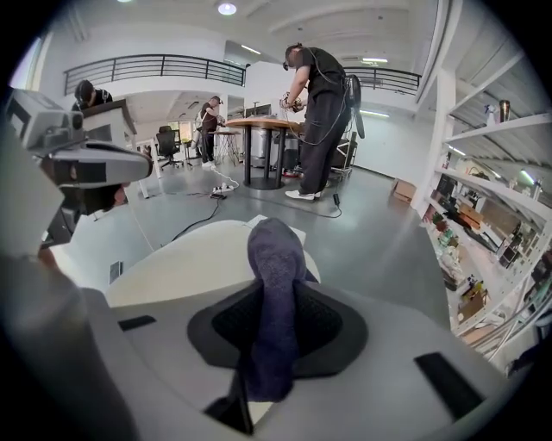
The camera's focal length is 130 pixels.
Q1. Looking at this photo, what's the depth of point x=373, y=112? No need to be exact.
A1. Around 3.1 metres

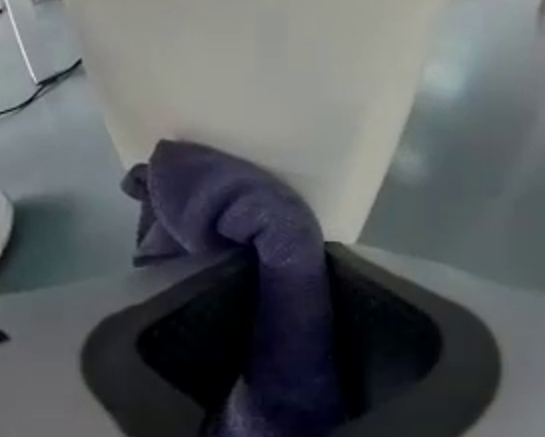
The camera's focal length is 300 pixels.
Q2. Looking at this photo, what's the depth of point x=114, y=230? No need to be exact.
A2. Around 0.4 metres

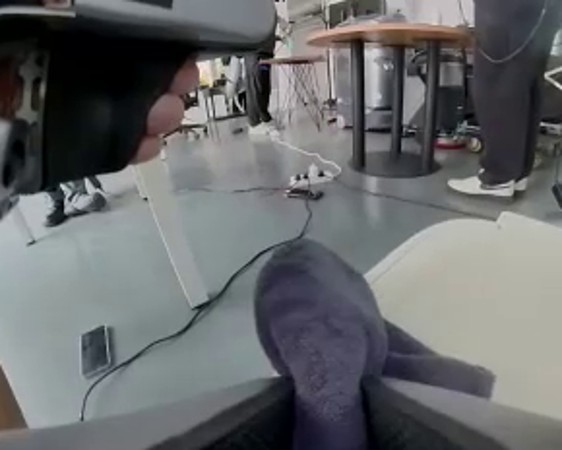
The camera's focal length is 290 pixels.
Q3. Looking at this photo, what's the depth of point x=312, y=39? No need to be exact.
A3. Around 1.3 metres

